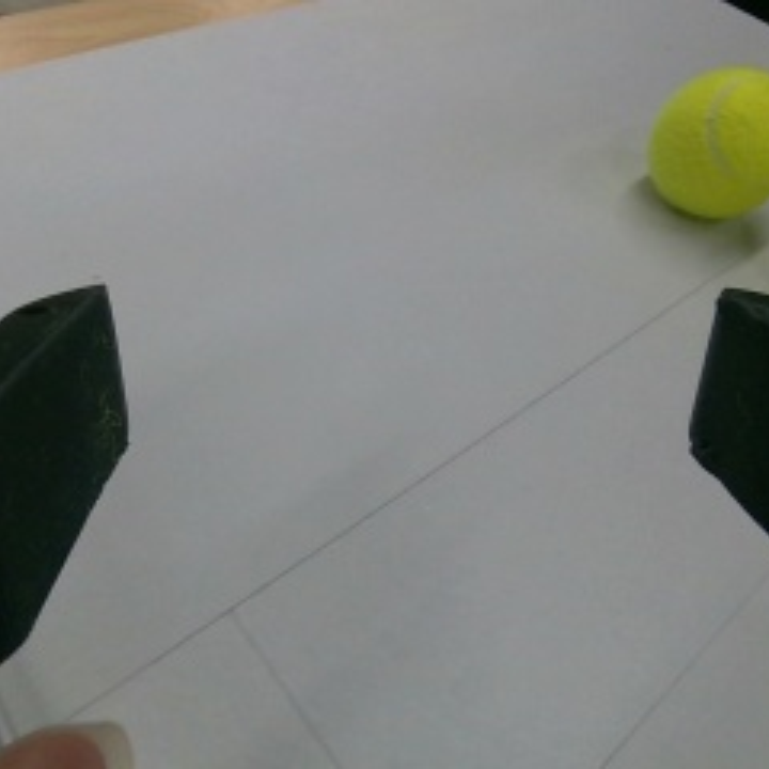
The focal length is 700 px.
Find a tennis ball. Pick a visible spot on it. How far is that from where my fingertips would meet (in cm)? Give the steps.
Where the fingertips would meet: at (395, 354), depth ~ 10.8 cm
Tennis ball: at (732, 132), depth ~ 29.6 cm
Ahead = object depth - fingertip depth = 29.6 - 10.8 = 18.8 cm
Right of the fingertips ~ 15.3 cm
Down from the fingertips ~ -10.3 cm
Straight-line distance = sqrt(ahead**2 + right**2 + down**2) = sqrt(18.8**2 + 15.3**2 + (-10.3)**2) = 26.3 cm
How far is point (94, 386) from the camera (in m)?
0.091
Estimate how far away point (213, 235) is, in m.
0.288
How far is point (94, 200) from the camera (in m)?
0.293
